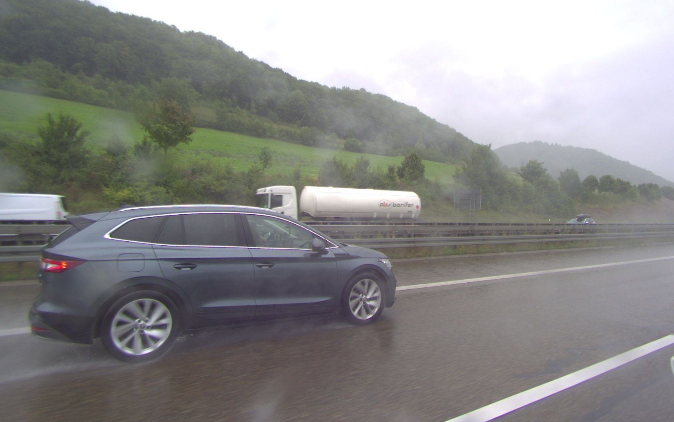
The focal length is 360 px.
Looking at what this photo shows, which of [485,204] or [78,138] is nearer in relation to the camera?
[78,138]

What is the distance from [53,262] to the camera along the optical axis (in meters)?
3.39

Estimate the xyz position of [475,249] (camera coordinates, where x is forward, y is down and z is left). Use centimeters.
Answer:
(1462, 151, -567)

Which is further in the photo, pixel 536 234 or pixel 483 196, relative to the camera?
pixel 483 196

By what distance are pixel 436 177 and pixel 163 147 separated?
35.3 m

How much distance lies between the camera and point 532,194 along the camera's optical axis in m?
62.4

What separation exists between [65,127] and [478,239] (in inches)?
1293

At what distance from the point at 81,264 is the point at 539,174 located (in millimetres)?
71527

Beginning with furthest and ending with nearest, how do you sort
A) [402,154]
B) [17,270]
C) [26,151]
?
[402,154]
[26,151]
[17,270]

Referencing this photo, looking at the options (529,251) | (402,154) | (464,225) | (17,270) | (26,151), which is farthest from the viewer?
(402,154)

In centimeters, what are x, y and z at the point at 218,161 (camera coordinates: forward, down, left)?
(3635, -482, 1194)

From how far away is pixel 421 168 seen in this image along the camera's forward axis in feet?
169

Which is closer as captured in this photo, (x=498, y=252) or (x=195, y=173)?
(x=498, y=252)

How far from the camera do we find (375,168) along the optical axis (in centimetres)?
4410

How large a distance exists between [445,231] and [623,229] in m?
13.7

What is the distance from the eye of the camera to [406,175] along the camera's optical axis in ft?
161

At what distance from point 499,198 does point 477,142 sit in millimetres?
9681

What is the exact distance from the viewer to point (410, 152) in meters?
51.1

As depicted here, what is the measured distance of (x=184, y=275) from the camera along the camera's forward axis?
383 cm

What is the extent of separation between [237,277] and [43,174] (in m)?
31.2

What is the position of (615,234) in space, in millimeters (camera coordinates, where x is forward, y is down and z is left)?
(21540, 1381, -16832)

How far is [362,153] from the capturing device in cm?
4388

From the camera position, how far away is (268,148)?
137 feet
